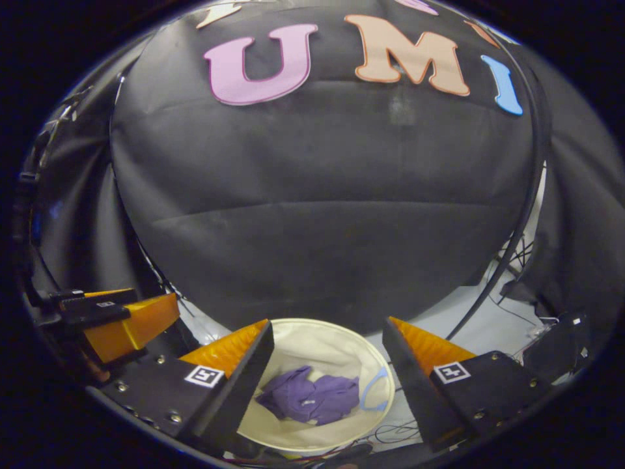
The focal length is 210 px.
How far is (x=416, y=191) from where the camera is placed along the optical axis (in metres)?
0.483

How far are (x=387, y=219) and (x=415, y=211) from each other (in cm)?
8.4

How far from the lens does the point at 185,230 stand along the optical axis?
0.503 metres

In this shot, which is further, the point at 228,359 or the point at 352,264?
the point at 352,264

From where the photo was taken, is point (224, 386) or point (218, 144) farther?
point (218, 144)

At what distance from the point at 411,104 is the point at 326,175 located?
301 mm

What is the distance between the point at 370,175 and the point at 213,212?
15.87 inches

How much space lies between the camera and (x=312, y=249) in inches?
21.89

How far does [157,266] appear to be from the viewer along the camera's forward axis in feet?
1.771

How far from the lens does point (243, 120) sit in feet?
1.297

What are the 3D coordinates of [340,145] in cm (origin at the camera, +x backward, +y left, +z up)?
(-43.2, -6.1, 22.9)

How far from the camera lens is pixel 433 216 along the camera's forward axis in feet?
1.697

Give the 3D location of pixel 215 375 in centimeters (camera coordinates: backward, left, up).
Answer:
(-6.4, 4.5, -6.9)

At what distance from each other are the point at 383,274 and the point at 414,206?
26.1 cm

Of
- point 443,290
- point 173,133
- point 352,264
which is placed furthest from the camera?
point 443,290

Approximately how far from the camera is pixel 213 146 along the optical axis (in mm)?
417

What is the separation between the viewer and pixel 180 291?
24.43 inches

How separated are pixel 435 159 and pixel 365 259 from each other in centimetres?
37.1

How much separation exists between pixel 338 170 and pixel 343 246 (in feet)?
0.742

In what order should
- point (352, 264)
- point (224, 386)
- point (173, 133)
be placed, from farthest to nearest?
point (352, 264) → point (173, 133) → point (224, 386)

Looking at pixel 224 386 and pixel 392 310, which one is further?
pixel 392 310

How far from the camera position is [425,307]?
0.756 metres

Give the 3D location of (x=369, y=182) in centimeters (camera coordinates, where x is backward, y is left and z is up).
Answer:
(-47.3, -13.5, 14.1)
